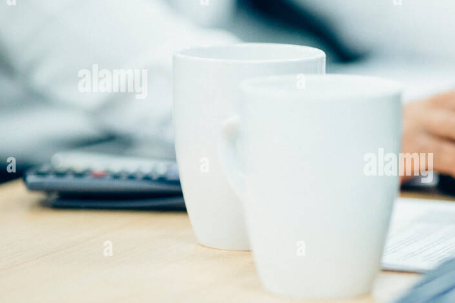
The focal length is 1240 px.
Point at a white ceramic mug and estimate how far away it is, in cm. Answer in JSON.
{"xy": [316, 178], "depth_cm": 59.5}
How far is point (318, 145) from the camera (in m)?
0.592
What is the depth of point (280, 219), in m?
0.606
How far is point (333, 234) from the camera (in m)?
0.604
